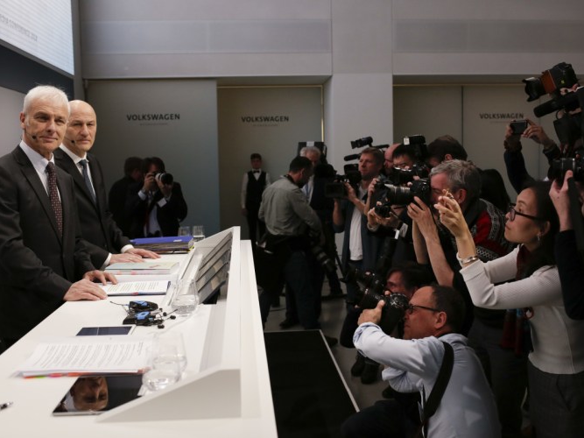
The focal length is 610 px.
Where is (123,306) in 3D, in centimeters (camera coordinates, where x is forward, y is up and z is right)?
(210, -30, -58)

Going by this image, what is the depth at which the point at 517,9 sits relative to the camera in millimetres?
7346

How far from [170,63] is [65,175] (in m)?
4.73

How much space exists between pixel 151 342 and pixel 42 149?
1.19 m

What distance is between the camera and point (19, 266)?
219 cm

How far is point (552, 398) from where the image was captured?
2.05 meters

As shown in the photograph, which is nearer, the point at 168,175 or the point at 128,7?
the point at 168,175

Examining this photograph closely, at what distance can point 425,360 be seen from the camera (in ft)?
6.38

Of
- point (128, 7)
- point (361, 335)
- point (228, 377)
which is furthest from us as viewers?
point (128, 7)

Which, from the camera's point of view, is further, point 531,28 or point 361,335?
point 531,28

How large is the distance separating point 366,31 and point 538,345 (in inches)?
228

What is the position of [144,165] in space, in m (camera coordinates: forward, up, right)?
(5.06, 0.45, -1.22)

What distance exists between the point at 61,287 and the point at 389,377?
4.07ft

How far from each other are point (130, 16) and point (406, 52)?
324 centimetres

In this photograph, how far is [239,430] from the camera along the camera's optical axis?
1170 millimetres

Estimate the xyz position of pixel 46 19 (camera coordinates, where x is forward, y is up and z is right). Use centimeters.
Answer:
(561, 183, -225)

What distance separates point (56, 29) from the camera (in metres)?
5.95

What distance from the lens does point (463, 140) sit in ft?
27.1

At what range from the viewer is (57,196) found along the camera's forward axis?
2473 mm

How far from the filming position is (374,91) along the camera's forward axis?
728 centimetres

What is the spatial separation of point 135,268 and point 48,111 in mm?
747

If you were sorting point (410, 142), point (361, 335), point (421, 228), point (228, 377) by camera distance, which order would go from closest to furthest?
1. point (228, 377)
2. point (361, 335)
3. point (421, 228)
4. point (410, 142)

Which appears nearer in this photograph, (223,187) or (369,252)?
(369,252)
